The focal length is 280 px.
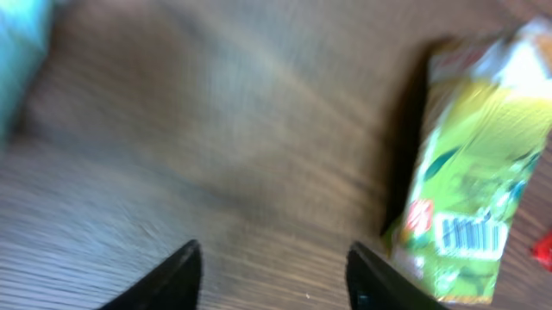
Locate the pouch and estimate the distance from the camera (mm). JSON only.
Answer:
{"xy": [470, 182], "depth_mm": 143}

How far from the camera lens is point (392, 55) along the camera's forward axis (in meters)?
0.152

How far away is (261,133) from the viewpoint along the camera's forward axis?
0.450ft

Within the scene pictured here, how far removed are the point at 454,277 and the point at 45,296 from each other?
0.196m

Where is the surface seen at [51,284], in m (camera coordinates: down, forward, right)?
(0.057, 0.120, -0.097)

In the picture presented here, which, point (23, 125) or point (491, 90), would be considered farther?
point (491, 90)

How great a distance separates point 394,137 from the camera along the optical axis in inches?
6.52

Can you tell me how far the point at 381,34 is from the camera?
14.7cm

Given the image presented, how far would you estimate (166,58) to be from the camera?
116mm

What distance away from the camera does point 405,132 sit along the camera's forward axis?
16.8 cm

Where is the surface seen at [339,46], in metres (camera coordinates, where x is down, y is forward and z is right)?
(-0.054, 0.140, 0.033)

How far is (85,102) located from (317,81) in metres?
0.103

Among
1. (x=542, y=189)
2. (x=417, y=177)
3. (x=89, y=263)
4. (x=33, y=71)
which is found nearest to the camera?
(x=33, y=71)

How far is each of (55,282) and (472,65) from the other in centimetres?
21.7

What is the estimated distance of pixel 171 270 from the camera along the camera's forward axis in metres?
0.071

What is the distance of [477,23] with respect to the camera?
168 mm

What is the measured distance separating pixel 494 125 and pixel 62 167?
194 millimetres

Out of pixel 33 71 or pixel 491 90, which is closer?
pixel 33 71
